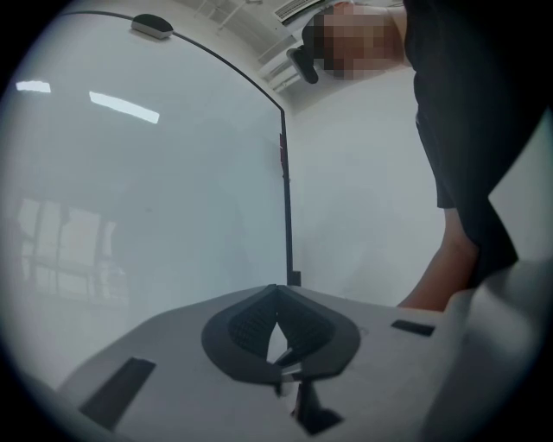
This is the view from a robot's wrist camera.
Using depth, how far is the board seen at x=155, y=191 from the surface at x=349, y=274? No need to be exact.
About 34 in.
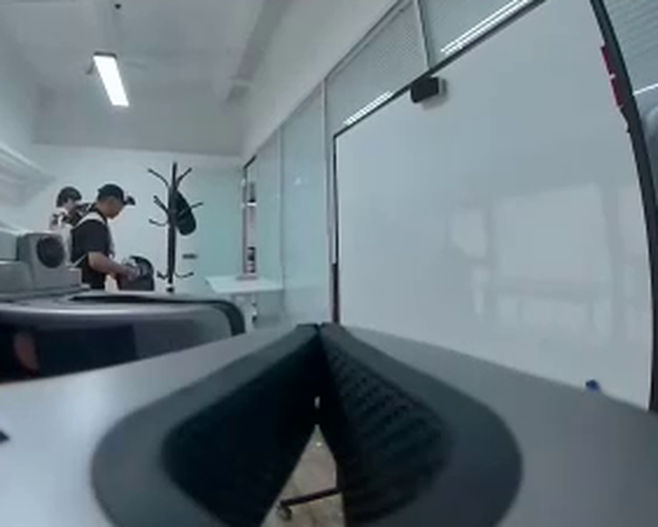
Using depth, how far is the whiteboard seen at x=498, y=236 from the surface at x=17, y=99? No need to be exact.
About 218 in.
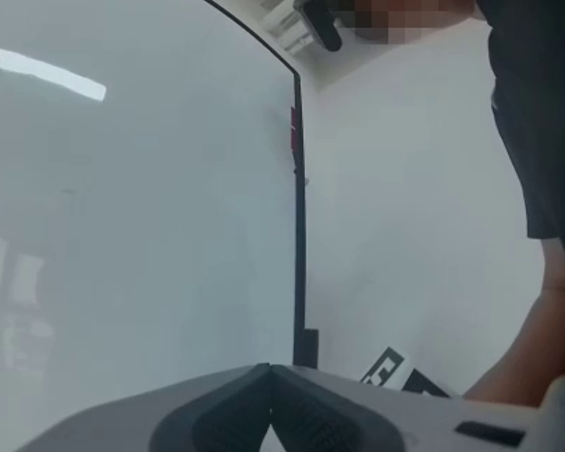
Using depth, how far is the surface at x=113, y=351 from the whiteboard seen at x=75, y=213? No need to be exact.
About 4 in.
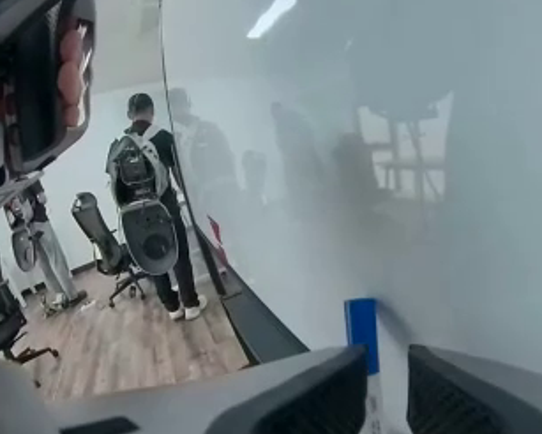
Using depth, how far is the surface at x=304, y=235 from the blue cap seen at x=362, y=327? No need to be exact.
About 3 in.
